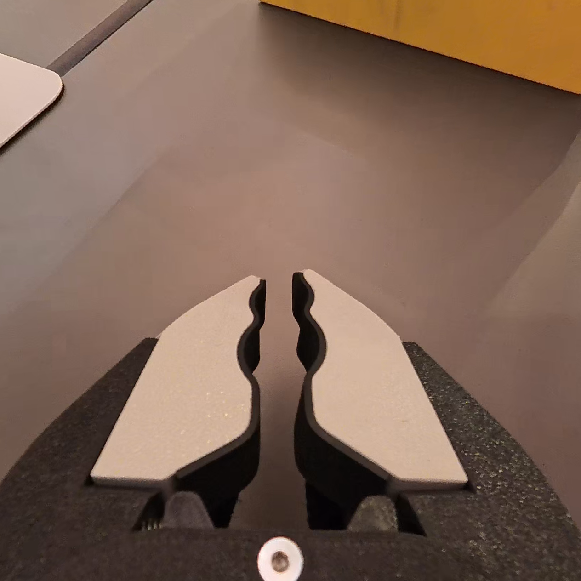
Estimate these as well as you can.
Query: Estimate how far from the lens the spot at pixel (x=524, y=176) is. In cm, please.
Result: 21.7
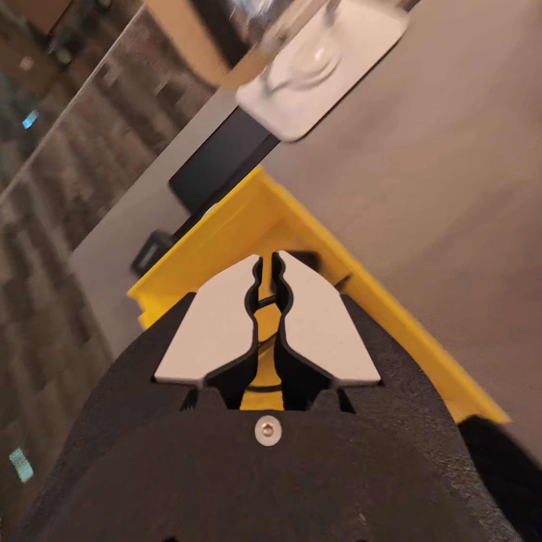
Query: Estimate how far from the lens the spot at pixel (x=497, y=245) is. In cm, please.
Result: 24.4
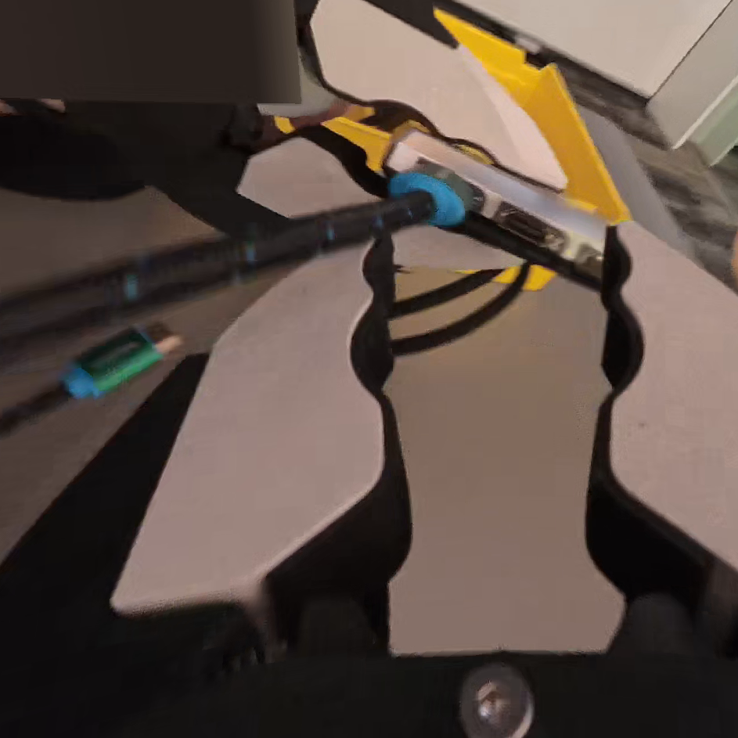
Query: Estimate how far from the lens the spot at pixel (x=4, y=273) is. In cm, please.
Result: 33.6
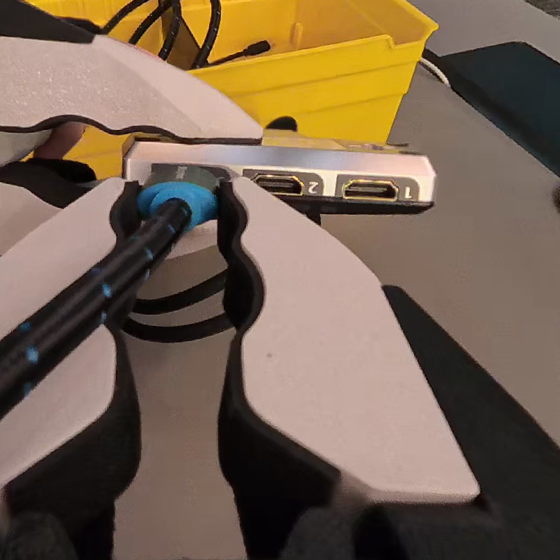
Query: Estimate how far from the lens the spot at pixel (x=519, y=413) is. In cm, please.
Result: 8.2
